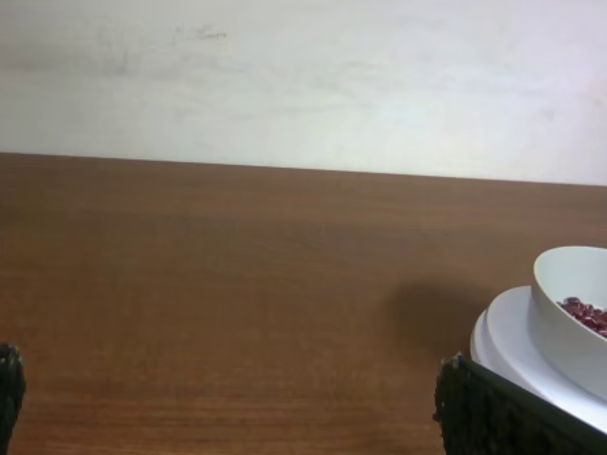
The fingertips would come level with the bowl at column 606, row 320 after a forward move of 0.17 m.
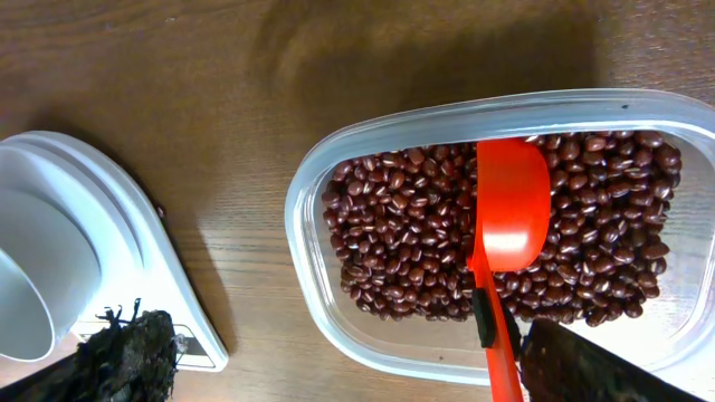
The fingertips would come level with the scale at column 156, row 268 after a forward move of 0.14 m.
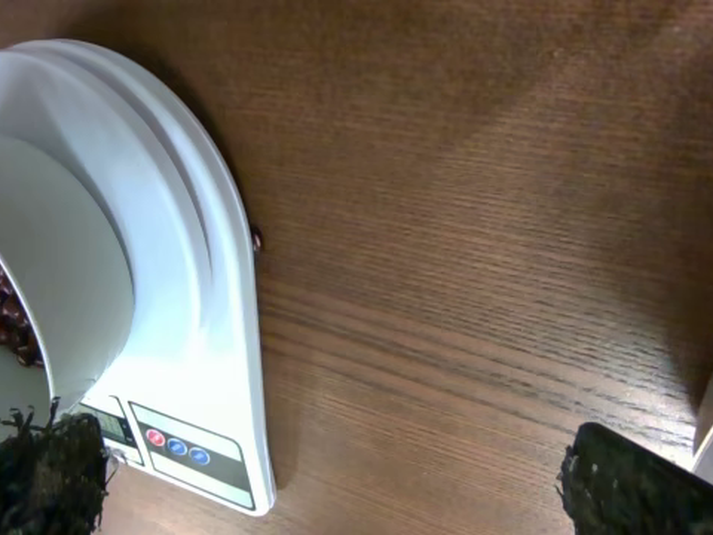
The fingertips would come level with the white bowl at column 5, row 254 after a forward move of 0.04 m.
